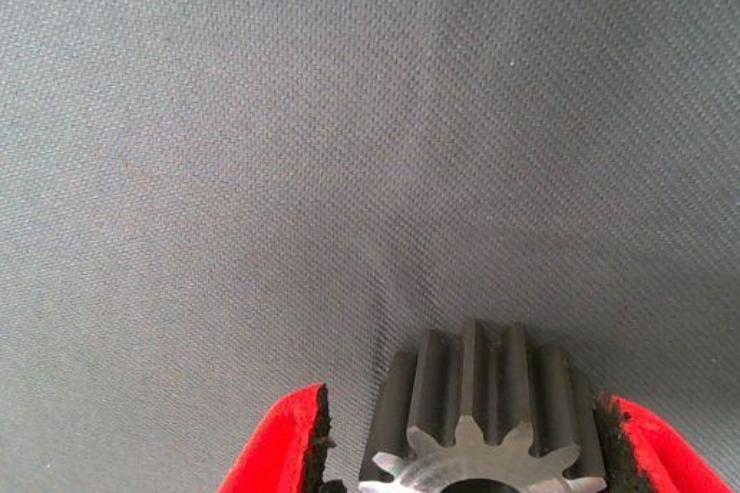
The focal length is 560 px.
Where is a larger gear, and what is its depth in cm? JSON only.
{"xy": [482, 459], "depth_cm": 8.2}
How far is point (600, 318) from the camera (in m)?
0.103
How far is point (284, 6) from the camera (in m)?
0.082
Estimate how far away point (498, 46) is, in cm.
8.1
